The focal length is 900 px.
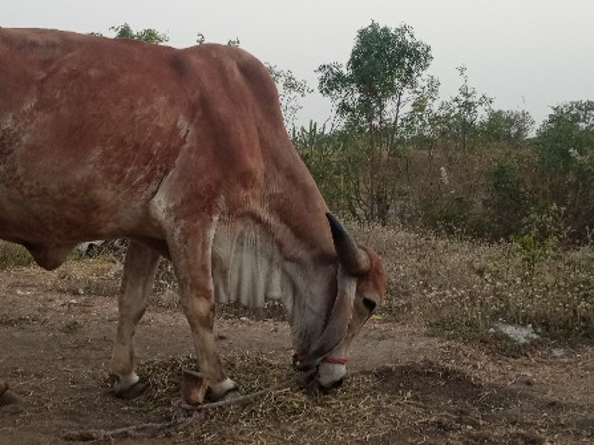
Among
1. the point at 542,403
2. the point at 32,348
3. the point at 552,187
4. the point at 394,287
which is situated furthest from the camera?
the point at 552,187

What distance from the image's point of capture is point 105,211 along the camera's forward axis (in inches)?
176

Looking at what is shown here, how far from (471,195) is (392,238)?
2.62 metres

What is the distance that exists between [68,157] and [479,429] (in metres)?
2.48

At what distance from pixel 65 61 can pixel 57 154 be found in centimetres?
50

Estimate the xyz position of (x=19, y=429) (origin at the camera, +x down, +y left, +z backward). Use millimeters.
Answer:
(1032, 1381, -4404)

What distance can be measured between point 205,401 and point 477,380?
171 cm

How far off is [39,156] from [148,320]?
10.2ft

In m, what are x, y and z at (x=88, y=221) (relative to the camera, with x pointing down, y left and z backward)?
(-0.01, 1.05, -4.49)

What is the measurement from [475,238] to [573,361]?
5.41m

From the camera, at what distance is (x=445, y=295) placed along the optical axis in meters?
7.56

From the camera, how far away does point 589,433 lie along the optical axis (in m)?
4.60

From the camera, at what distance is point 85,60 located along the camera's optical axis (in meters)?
4.50

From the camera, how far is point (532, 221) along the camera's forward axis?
1036 centimetres

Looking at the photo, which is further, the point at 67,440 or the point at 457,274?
the point at 457,274

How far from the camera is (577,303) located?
22.9ft

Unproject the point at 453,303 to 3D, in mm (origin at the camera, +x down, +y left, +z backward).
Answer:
(651, -1255, -7305)

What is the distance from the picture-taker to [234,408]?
4.69 meters

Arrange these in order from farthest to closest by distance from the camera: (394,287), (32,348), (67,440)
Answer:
(394,287), (32,348), (67,440)

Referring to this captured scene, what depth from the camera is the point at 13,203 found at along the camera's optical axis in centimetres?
434

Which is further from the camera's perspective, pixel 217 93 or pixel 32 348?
pixel 32 348

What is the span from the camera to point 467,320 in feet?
22.4

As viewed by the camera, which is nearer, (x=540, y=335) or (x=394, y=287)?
(x=540, y=335)
